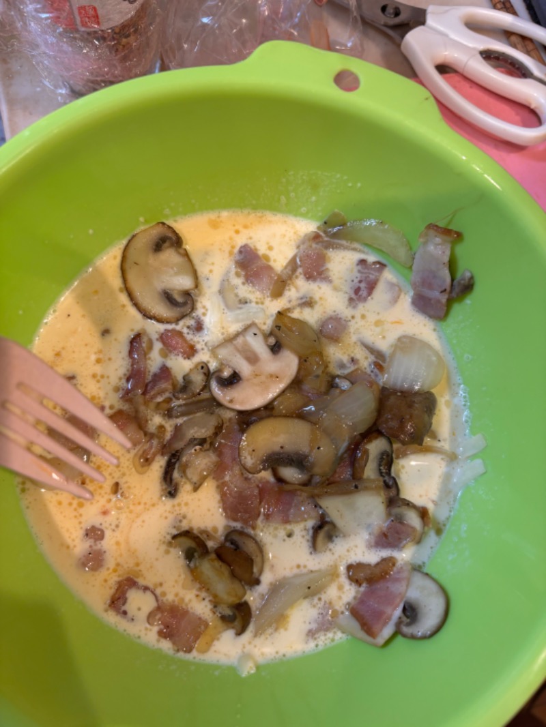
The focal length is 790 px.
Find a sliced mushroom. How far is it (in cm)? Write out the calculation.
Pixel: (159, 273)
Opposite edges: (148, 227), (170, 322)
Span in the image = sqrt((170 - 148)**2 + (322 - 227)**2) = 98 px
Real span ~ 3.7 cm
Depth = focal length * real span / span in the image = 790 * 3.7 / 98 = 29.8 cm
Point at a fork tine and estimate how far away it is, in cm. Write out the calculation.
Pixel: (64, 394)
Opposite edges: (10, 342), (130, 447)
Span in the image = sqrt((130 - 10)**2 + (447 - 342)**2) = 159 px
Real span ~ 4.6 cm
Depth = focal length * real span / span in the image = 790 * 4.6 / 159 = 22.9 cm
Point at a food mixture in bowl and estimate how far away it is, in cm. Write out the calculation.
Pixel: (261, 436)
Opposite edges: (236, 665), (291, 218)
Span in the image = sqrt((291 - 236)**2 + (665 - 218)**2) = 450 px
Real span ~ 16.4 cm
Depth = focal length * real span / span in the image = 790 * 16.4 / 450 = 28.8 cm
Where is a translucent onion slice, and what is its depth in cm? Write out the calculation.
Pixel: (377, 239)
Opposite edges: (330, 228), (413, 253)
Span in the image = sqrt((413 - 330)**2 + (253 - 228)**2) = 87 px
Real span ~ 3.3 cm
Depth = focal length * real span / span in the image = 790 * 3.3 / 87 = 30.0 cm
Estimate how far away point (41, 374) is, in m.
0.233
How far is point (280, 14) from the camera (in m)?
0.311
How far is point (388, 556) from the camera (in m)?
0.289
